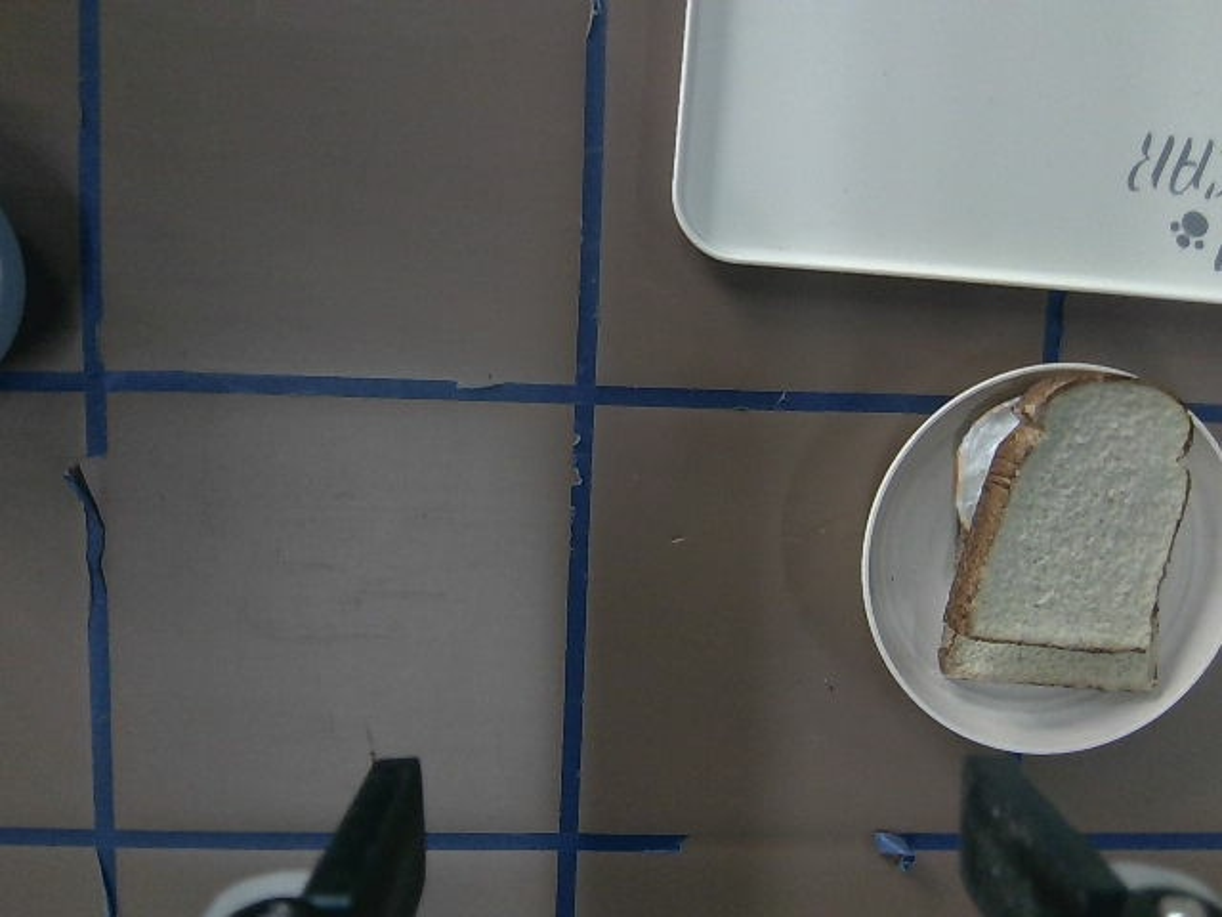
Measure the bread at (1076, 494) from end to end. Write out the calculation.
Physical span: about 16.1 cm
Edges: (1044, 683), (1097, 374)
Span in pixels = sqrt((1097 - 1044)^2 + (683 - 374)^2) = 314 px
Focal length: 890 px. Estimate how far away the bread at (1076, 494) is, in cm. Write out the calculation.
Depth = focal length * physical span / span in pixels = 890 * 16.1 / 314 = 45.6 cm
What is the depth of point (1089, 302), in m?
0.46
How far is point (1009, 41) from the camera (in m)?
0.44
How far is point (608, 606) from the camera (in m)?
0.46
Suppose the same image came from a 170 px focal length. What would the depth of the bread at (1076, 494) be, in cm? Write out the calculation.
Depth = focal length * physical span / span in pixels = 170 * 16.1 / 314 = 8.7 cm
